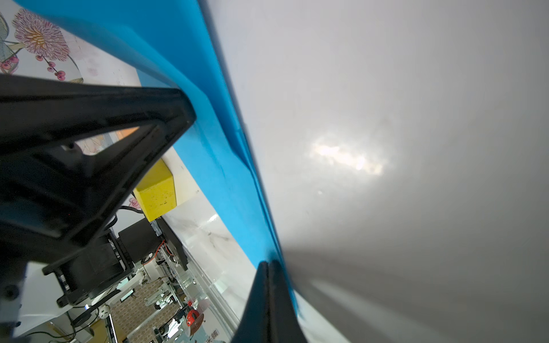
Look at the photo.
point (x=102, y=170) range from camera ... 98 mm
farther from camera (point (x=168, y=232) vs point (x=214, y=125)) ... point (x=168, y=232)
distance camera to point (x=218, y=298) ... 250 mm
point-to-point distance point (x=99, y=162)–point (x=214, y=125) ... 70 mm
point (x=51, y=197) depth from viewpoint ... 75 mm
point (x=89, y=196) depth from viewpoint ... 90 mm
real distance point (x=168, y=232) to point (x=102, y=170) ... 279 mm
